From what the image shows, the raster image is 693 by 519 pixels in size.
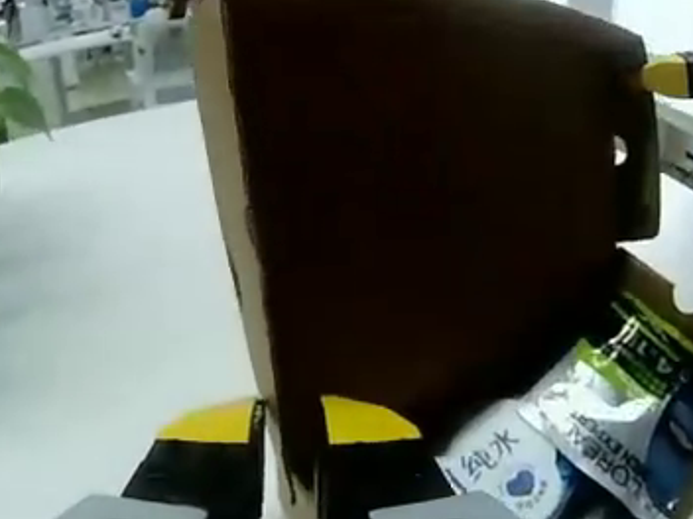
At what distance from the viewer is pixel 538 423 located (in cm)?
19.3

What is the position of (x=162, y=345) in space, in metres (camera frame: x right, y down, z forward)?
(-0.140, 0.069, 0.298)

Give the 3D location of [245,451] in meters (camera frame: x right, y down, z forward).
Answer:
(-0.022, 0.045, 0.087)

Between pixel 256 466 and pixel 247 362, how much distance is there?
221mm

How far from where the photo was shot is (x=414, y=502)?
0.222ft

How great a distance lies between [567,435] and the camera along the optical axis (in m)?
0.185

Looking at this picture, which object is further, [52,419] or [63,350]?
[63,350]

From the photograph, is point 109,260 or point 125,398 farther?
point 109,260

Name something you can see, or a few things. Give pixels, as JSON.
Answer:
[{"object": "lid", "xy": [420, 197]}]

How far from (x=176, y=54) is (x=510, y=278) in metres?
2.109

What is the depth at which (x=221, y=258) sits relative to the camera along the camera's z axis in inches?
15.48

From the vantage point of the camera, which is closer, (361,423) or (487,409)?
(361,423)

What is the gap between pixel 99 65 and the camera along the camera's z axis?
416.9 cm

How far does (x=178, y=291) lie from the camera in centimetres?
34.8

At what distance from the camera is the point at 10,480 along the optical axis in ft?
0.581

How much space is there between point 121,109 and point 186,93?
5.726 feet

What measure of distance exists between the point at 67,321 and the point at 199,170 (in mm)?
308

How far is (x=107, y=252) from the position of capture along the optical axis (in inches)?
15.00
